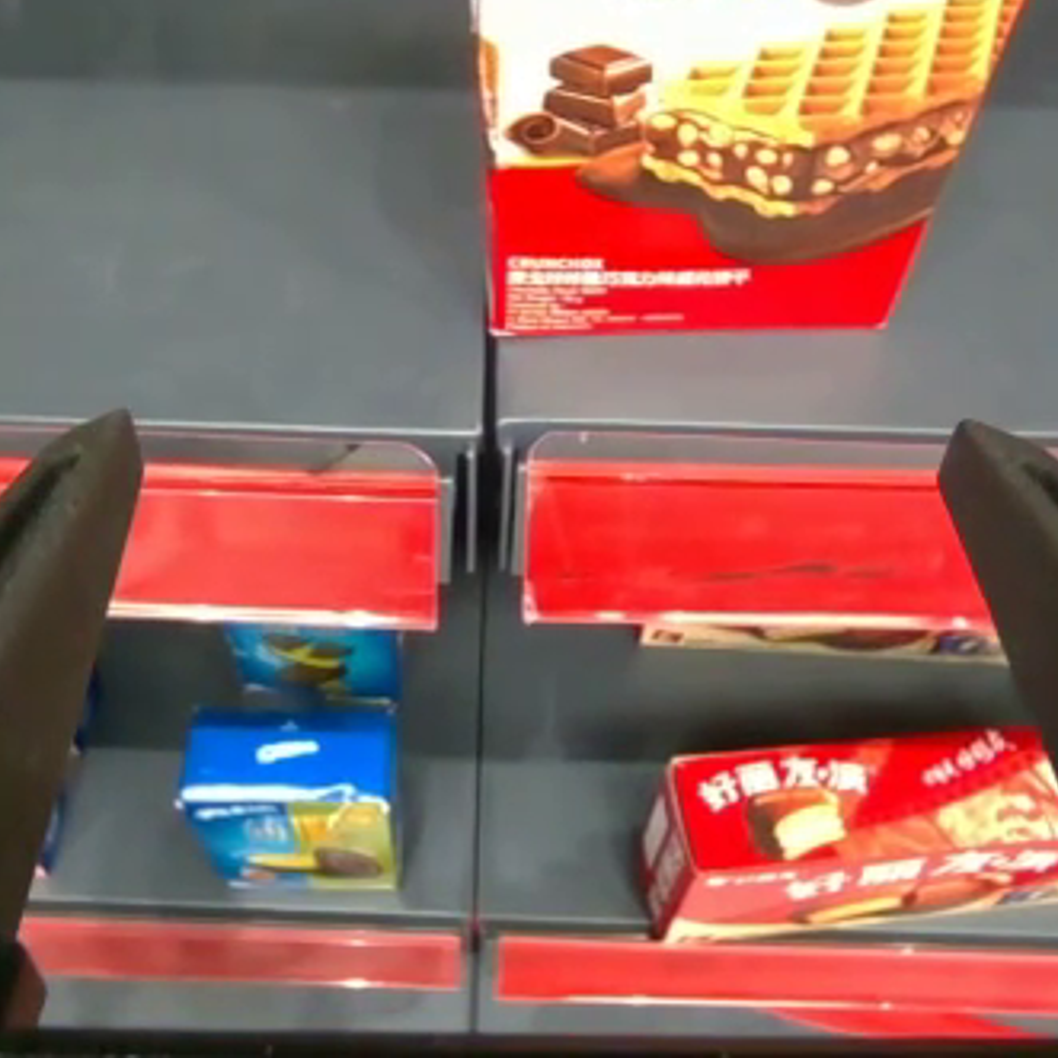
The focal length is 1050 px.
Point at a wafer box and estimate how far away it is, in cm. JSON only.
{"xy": [739, 52], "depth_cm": 19.3}
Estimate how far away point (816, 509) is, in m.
0.229
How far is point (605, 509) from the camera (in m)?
0.231
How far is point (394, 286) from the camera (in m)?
0.262
